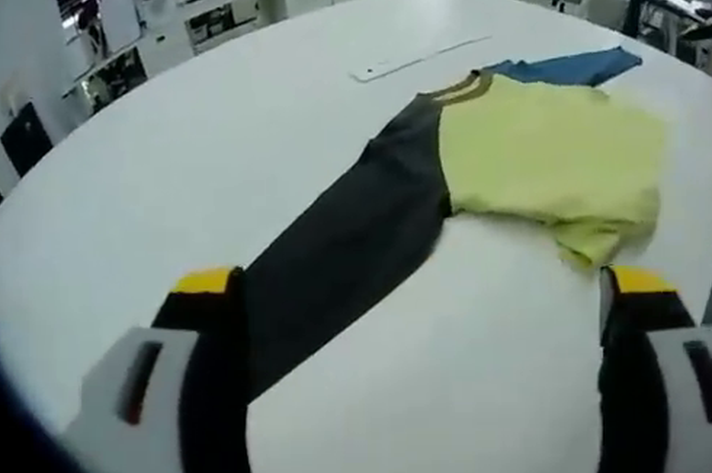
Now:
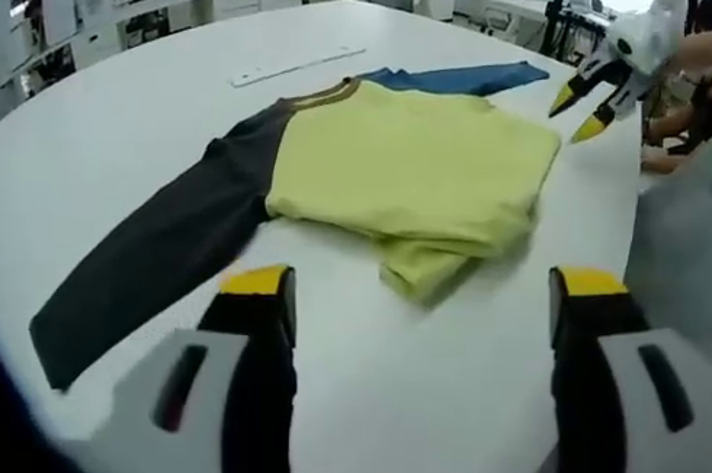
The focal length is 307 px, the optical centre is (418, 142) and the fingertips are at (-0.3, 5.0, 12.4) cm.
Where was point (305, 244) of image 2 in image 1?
[486, 234]
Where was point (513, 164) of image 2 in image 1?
[640, 151]
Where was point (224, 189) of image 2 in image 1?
[400, 189]
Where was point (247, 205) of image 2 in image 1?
[433, 203]
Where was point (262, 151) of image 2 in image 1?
[425, 150]
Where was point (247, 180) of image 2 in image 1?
[419, 179]
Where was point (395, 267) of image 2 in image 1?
[575, 247]
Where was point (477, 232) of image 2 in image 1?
[630, 214]
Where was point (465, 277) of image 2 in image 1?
[615, 251]
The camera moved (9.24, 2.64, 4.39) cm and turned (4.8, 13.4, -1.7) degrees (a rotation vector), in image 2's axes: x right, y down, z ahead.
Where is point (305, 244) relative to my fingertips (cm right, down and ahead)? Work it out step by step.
Same point in image 1: (486, 234)
Lens distortion: too large to triangulate
Depth ≈ 22.5 cm
Right of the camera ≈ -9.0 cm
Down from the camera ≈ 8.2 cm
Offset = (right, down, depth) - fingertips = (-9.0, 8.2, 22.5) - (-0.3, 5.0, 12.4) = (-8.7, 3.2, 10.1) cm
Would the fingertips close on that exact spot? no
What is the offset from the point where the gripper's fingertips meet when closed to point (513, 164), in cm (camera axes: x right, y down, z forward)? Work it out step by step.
Same point in image 1: (640, 151)
Lens distortion: too large to triangulate
Depth ≈ 33.7 cm
Right of the camera ≈ 10.8 cm
Down from the camera ≈ 2.6 cm
Offset = (right, down, depth) - fingertips = (10.8, 2.6, 33.7) - (-0.3, 5.0, 12.4) = (11.1, -2.4, 21.3) cm
Would the fingertips close on that exact spot? no
